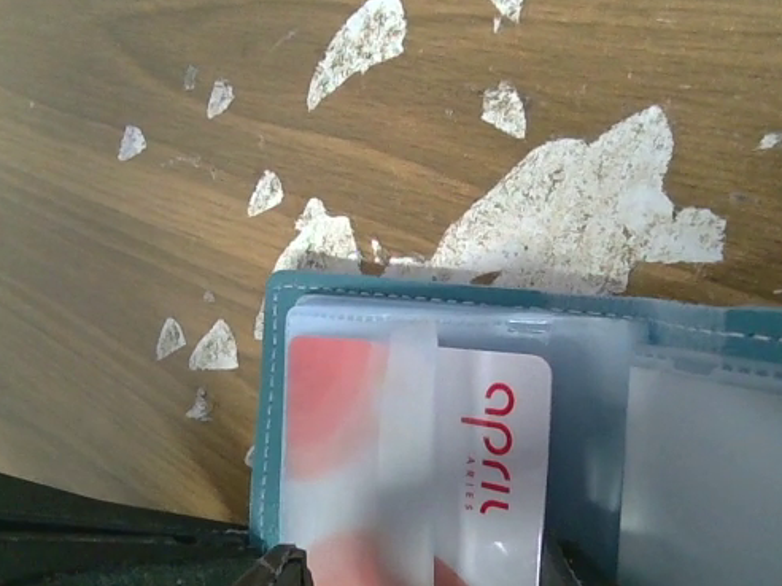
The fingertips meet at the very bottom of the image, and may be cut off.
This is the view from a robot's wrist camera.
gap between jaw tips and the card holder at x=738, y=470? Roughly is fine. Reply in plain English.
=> About 48 mm straight-line.
